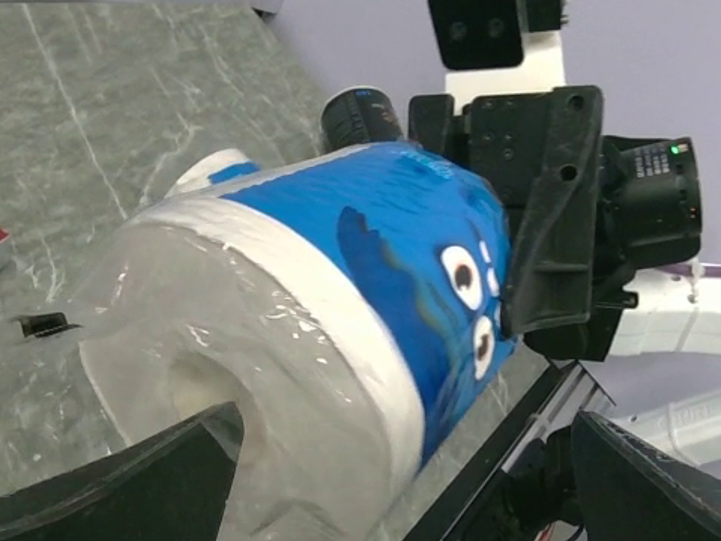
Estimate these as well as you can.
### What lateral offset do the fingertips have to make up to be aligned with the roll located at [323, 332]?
Left: 0.017 m

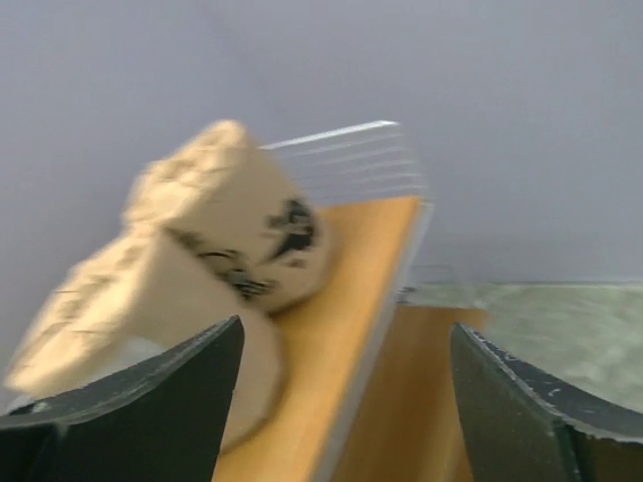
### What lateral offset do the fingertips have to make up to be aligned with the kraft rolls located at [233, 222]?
Left: 0.076 m

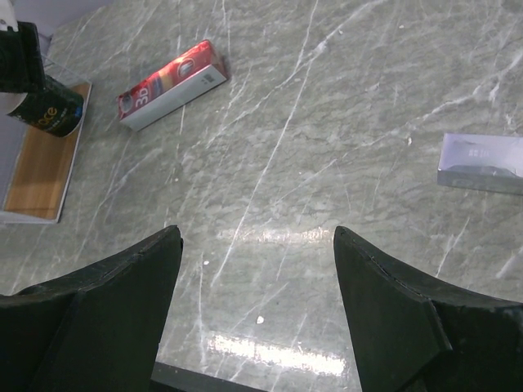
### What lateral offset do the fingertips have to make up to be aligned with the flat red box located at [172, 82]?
Left: 0.147 m

